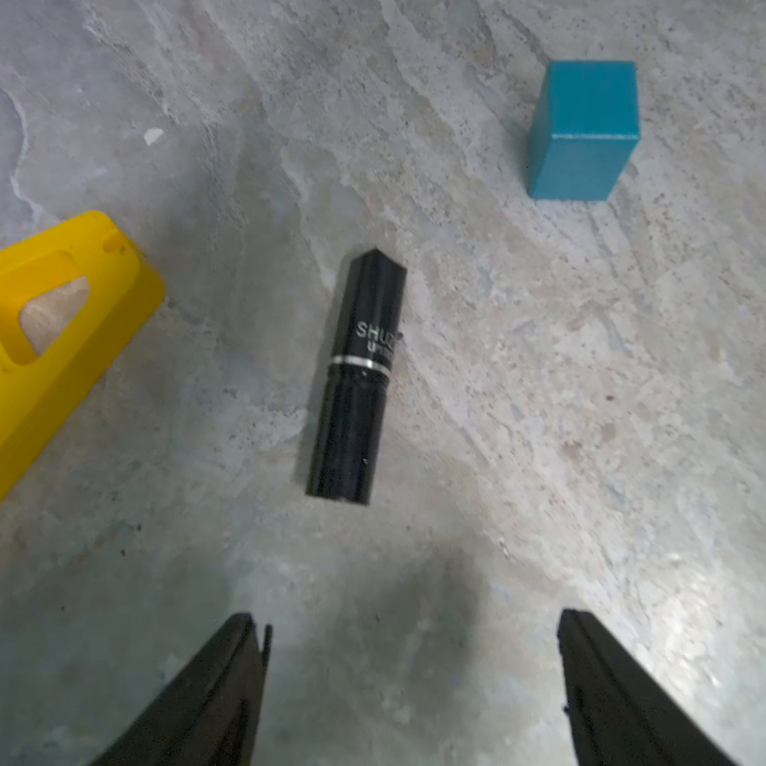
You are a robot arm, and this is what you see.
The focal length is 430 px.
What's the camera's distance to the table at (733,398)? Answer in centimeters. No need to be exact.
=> The z-distance from the camera to the table at (733,398) is 14 centimeters.
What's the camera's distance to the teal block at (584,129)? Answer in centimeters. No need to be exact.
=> The z-distance from the camera to the teal block at (584,129) is 14 centimeters.
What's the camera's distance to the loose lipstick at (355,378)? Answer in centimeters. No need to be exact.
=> The z-distance from the camera to the loose lipstick at (355,378) is 13 centimeters.
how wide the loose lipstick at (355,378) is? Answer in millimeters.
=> The breadth of the loose lipstick at (355,378) is about 20 millimeters.
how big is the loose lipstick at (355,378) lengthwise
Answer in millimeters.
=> The maximum extent of the loose lipstick at (355,378) is roughly 75 millimeters.
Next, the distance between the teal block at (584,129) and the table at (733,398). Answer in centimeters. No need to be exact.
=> The distance separating the teal block at (584,129) and the table at (733,398) is roughly 10 centimeters.
